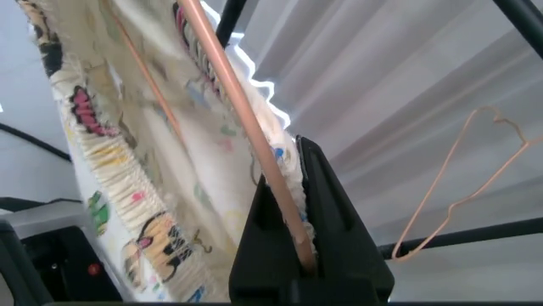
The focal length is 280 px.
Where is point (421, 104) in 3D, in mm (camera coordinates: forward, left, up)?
(941, -520, 161)

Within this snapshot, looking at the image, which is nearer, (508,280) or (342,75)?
(508,280)

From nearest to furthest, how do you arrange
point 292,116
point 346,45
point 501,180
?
point 501,180 < point 346,45 < point 292,116

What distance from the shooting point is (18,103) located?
1.03 metres

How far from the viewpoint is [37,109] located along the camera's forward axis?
104.9 cm

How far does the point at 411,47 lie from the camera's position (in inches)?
35.37

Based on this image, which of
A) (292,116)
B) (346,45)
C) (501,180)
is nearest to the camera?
(501,180)

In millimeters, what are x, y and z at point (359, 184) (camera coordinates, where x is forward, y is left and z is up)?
(1262, -409, -154)

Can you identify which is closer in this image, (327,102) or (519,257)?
(519,257)

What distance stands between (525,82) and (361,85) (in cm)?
49.5

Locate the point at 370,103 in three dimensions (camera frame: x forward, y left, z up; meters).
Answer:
(1.093, -0.398, 0.190)

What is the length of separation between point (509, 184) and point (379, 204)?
477 mm

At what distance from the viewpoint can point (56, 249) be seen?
2.414 ft

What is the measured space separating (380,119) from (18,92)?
1.41 m

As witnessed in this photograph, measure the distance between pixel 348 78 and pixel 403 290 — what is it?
0.96 m

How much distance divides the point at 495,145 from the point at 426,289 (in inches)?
26.02

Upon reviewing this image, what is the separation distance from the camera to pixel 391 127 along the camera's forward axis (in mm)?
1060

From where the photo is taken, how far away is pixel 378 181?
1176 mm

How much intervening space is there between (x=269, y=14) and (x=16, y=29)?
3.548 feet

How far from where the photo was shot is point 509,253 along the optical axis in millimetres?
845

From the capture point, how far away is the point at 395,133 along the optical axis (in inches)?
41.35

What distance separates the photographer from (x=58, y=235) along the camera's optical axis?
2.447ft
